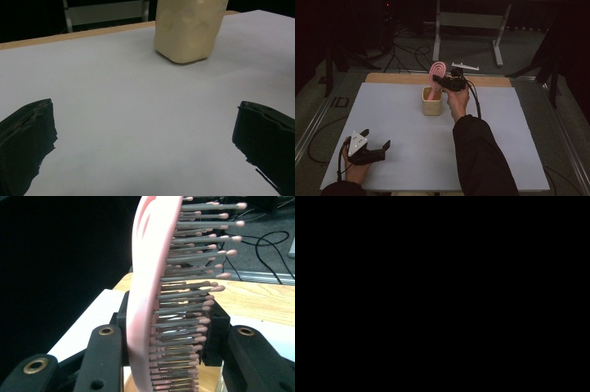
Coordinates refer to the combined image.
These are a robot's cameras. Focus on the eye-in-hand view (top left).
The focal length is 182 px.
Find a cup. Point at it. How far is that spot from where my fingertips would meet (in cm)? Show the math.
Where the fingertips would meet: pixel (142, 112), depth ≈ 11.4 cm
Cup: pixel (188, 28), depth ≈ 25.5 cm
Forward = object depth − fingertip depth = 25.5 − 11.4 = 14.1 cm
Right of the fingertips ≈ 7.7 cm
Down from the fingertips ≈ -10.9 cm
Total distance = √(forward² + right² + down²) = √(14.1² + 7.7² + (-10.9)²) = 19.4 cm
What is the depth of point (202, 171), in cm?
15.7
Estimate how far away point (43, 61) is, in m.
0.310
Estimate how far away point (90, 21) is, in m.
1.630
